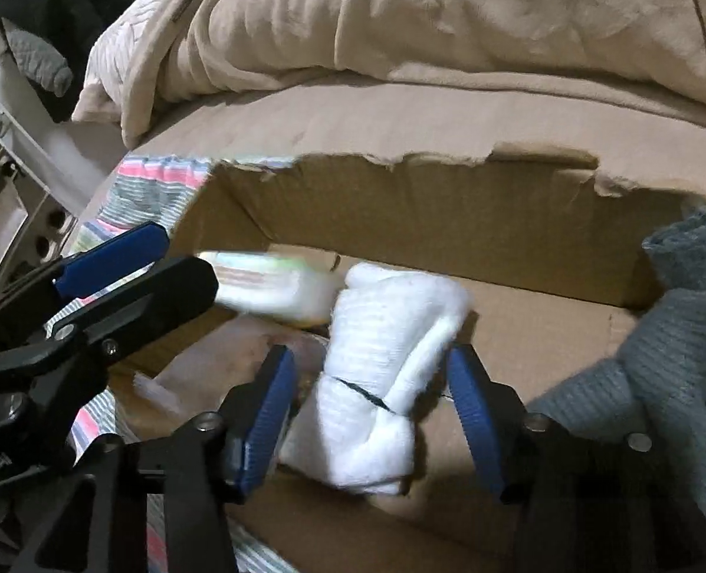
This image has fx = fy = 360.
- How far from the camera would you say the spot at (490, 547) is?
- About 103 millimetres
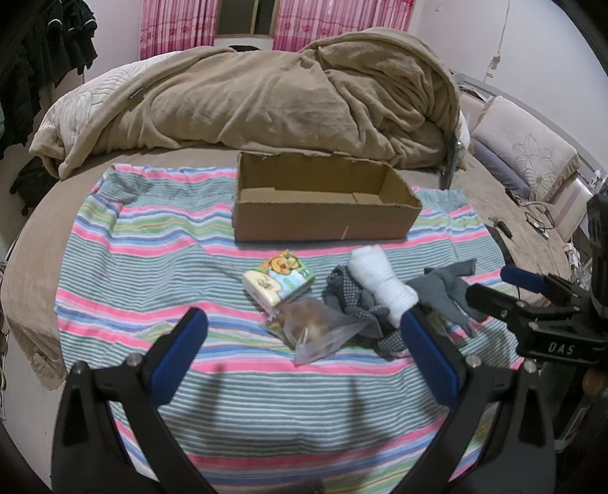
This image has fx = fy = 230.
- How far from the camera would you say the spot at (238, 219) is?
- About 258 millimetres
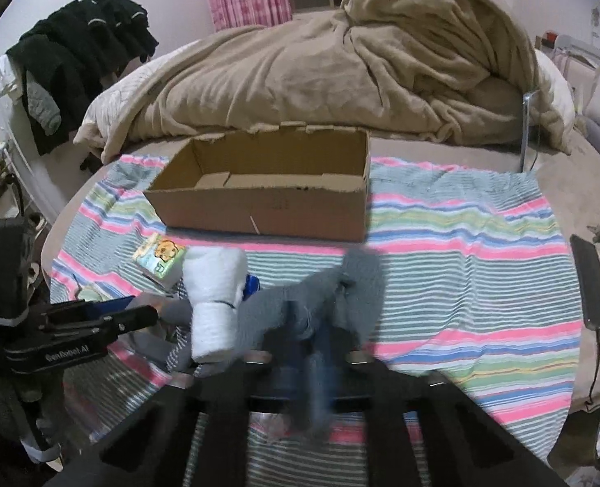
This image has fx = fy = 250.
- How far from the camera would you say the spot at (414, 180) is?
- About 308 millimetres
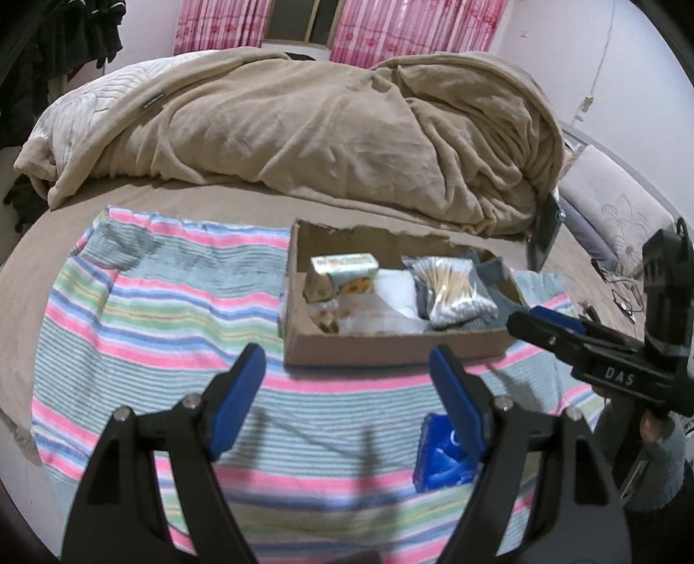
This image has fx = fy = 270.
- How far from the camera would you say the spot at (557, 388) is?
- About 252 millimetres
